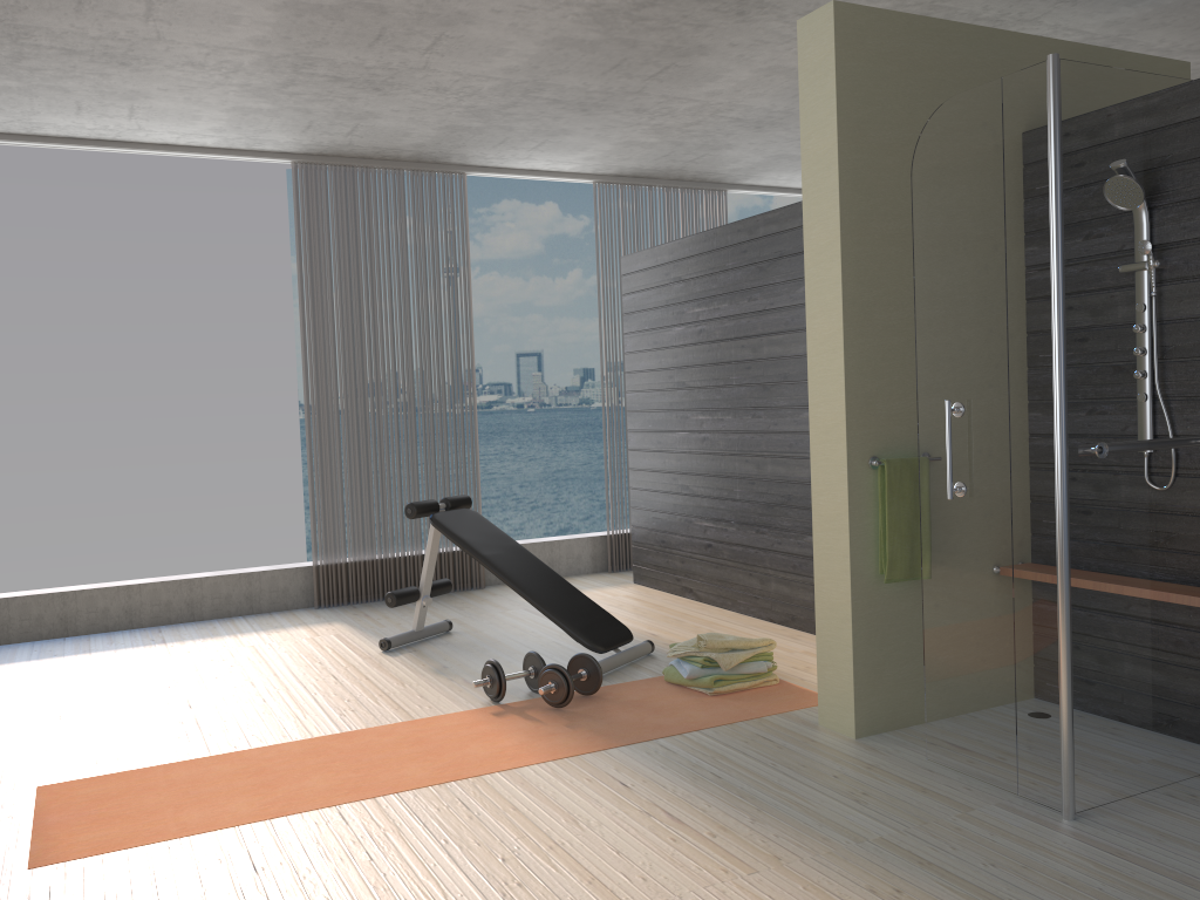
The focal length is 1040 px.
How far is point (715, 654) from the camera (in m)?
4.333
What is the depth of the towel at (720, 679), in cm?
438.3
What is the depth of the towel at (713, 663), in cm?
442.3
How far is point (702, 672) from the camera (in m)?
4.367
